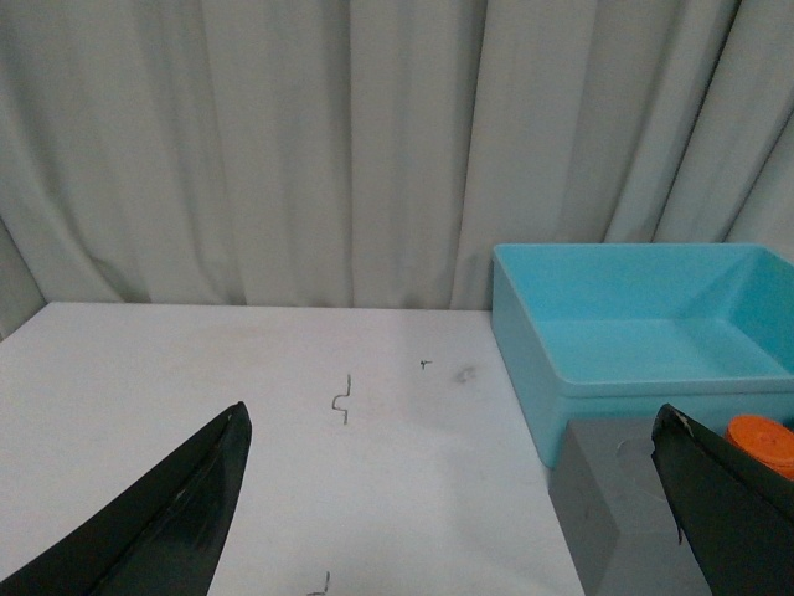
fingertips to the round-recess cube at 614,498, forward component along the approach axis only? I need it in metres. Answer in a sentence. In the gripper's forward direction, the gap from the tips to the round-recess cube at 614,498 measures 0.117 metres.
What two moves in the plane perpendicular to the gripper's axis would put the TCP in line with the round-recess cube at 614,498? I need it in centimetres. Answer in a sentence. Aligning the claw with the round-recess cube at 614,498 in gripper coordinates takes 12.0 centimetres right and 17.5 centimetres down.
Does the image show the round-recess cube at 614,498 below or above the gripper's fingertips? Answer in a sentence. The round-recess cube at 614,498 appears below the gripper's fingertips in the image.
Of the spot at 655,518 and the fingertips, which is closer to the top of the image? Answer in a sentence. The fingertips are closer to the top edge than the spot at 655,518.
